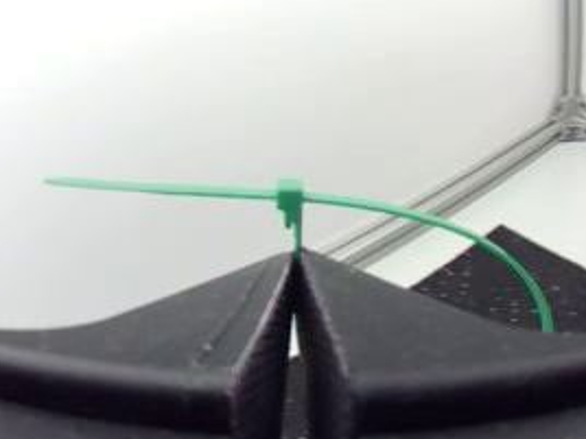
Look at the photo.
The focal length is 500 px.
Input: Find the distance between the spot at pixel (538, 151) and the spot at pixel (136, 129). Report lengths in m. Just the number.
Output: 0.720
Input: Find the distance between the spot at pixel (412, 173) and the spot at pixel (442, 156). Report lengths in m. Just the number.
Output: 0.069
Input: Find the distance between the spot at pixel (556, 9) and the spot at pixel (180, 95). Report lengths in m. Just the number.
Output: 0.719
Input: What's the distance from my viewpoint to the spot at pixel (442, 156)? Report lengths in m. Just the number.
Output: 0.758
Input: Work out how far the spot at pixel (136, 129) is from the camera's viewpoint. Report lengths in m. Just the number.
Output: 0.490
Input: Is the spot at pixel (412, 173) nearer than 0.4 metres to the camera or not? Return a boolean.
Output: false
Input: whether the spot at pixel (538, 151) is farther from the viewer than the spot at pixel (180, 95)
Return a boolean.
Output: true
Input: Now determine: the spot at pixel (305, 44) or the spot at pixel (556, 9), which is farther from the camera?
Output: spot at pixel (556, 9)
